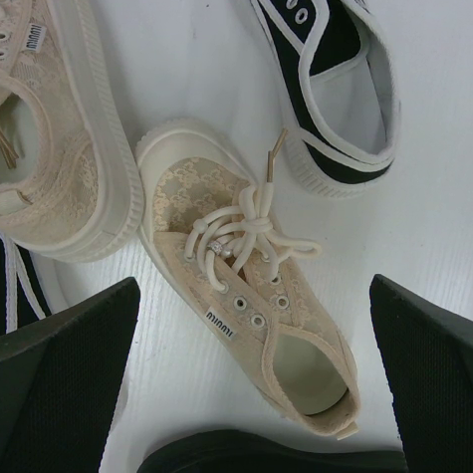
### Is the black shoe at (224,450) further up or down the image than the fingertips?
The black shoe at (224,450) is further down in the image.

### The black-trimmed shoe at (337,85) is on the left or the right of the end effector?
Hmm, right.

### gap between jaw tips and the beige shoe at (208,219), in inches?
I estimate 4.5 inches.

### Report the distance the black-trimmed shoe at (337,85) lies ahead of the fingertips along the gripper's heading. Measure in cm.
Still 19.2 centimetres.

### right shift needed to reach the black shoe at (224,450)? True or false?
False.

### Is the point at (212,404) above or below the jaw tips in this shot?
In the shot, the point at (212,404) is below the jaw tips.

